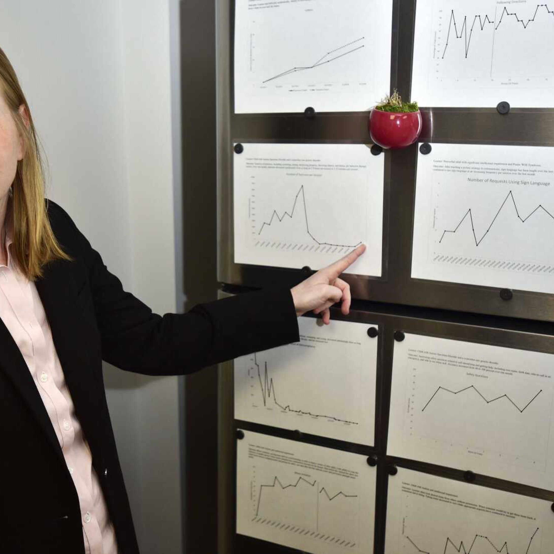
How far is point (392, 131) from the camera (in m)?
1.221
